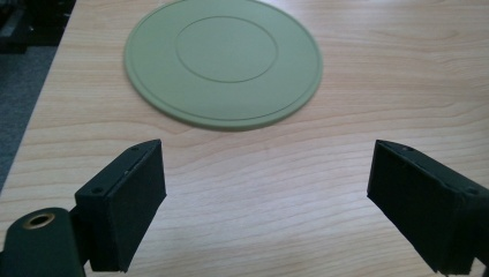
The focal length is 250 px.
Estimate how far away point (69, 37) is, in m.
0.200
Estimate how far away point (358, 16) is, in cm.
25.8
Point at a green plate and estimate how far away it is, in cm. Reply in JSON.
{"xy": [224, 62], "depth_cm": 19.4}
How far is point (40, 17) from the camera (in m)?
1.077
